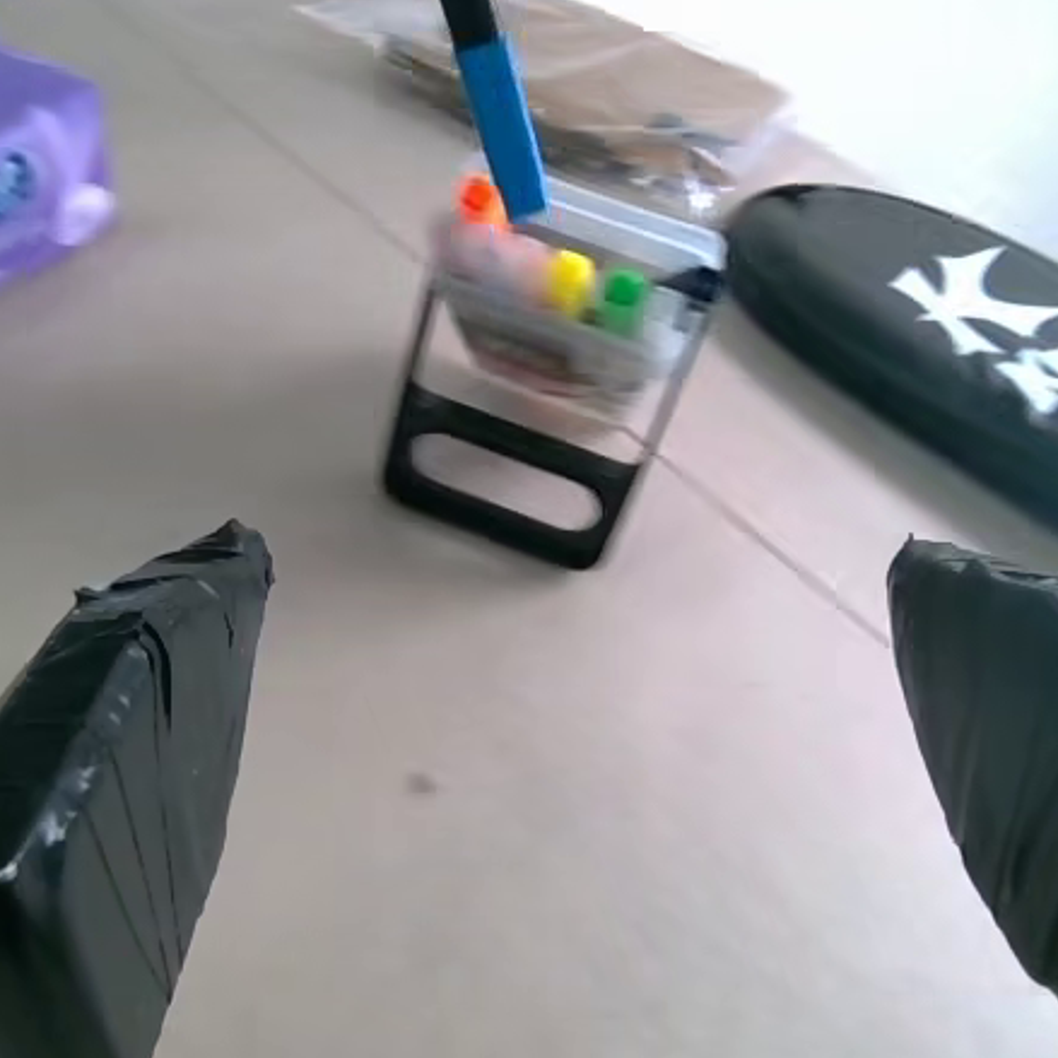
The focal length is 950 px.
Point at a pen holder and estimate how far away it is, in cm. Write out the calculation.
Position in the image: (555, 396)
Edges: (475, 530), (608, 199)
Size in the image = √((608 - 475)² + (530 - 199)²) = 357 px
Actual size ≈ 10.3 cm
Depth = focal length · actual size / size in the image = 950 · 10.3 / 357 = 27.4 cm
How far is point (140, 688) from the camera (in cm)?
6.6
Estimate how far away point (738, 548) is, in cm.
31.7
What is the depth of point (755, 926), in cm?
21.7
